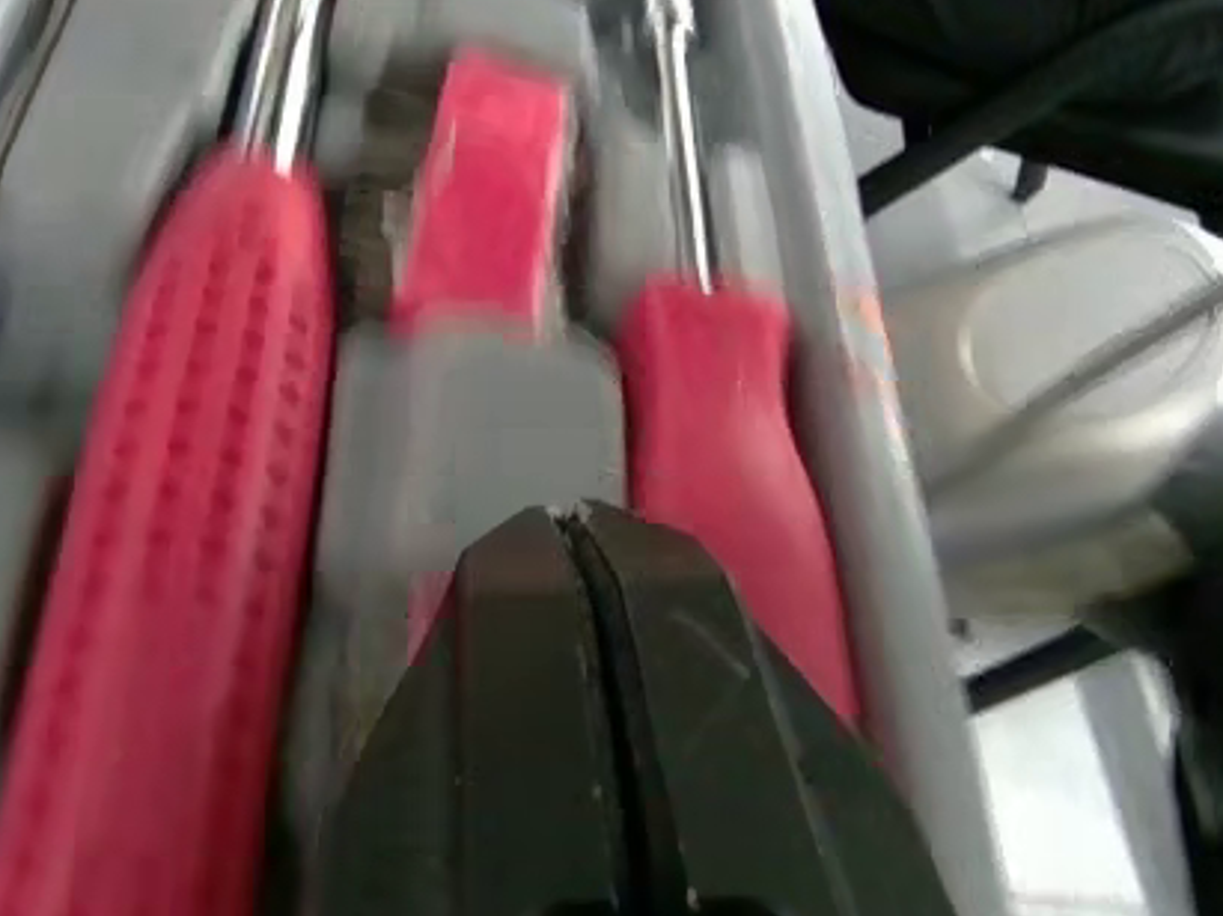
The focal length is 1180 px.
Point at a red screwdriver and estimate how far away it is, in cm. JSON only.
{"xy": [715, 471], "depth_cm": 11.9}
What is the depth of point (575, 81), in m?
0.156
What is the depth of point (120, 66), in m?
0.136
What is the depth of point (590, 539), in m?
0.086
